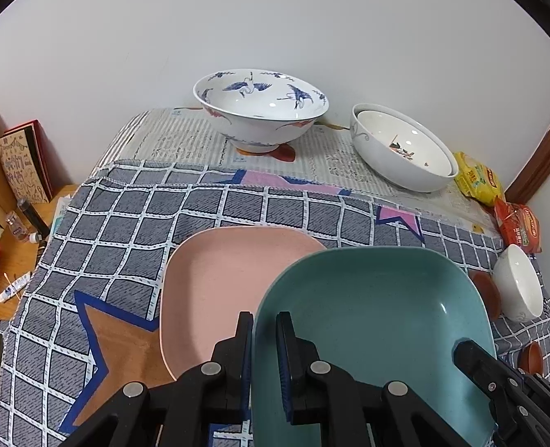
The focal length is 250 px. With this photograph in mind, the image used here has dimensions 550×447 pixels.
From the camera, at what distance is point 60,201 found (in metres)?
0.39

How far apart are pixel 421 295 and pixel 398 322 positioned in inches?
0.99

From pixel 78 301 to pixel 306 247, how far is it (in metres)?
0.20

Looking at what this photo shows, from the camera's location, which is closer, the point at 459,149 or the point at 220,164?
the point at 220,164

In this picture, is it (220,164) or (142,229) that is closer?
(142,229)

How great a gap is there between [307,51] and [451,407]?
0.47m

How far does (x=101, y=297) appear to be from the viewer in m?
0.16

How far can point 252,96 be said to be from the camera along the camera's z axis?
376mm

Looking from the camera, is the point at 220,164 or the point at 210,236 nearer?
the point at 210,236

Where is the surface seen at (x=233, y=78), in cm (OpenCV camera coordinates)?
(-6.2, -23.1, 34.9)

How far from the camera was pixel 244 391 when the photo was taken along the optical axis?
6.5cm

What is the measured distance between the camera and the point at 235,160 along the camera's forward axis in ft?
1.06

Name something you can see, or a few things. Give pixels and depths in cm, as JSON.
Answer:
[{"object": "pink square plate", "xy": [218, 282], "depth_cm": 20.3}, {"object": "square teal plate", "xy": [370, 311], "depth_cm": 13.3}, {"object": "blue-crane bowl", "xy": [263, 110], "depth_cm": 38.3}]

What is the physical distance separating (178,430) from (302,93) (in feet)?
1.34

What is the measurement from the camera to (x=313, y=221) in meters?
0.26

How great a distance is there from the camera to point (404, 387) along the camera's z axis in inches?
2.33

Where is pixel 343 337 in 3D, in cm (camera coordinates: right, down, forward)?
(3.8, 6.1, 12.4)

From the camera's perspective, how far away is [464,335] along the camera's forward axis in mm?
113
